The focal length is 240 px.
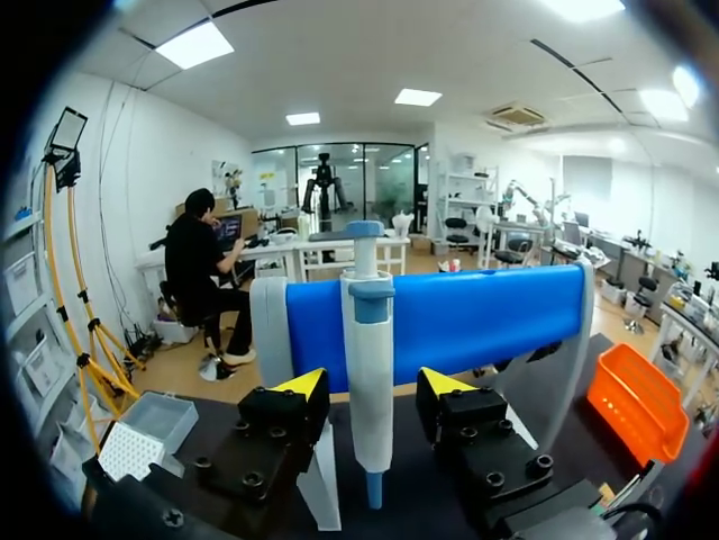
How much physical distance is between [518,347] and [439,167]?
473.0 centimetres

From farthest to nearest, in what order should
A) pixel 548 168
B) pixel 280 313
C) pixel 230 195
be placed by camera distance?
pixel 548 168
pixel 230 195
pixel 280 313

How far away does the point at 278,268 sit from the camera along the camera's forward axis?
3.085m

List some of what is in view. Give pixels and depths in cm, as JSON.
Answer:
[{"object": "blue stand", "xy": [471, 321], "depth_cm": 14.5}]

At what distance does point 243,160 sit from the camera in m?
4.195

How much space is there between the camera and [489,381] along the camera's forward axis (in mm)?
379

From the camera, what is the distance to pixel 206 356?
1.482 meters

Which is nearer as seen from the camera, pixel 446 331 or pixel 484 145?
pixel 446 331

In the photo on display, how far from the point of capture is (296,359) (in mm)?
128

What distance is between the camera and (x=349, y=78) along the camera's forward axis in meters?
2.193

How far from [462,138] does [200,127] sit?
4702 mm

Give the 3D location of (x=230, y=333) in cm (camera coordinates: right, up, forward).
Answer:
(-124.7, -46.1, 183.1)

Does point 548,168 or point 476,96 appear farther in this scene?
point 548,168

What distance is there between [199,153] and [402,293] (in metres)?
3.989

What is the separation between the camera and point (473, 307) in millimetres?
145

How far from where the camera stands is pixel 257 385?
131.5 centimetres

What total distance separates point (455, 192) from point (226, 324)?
4362 millimetres

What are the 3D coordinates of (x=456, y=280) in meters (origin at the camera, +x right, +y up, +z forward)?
(0.054, 0.001, 0.145)
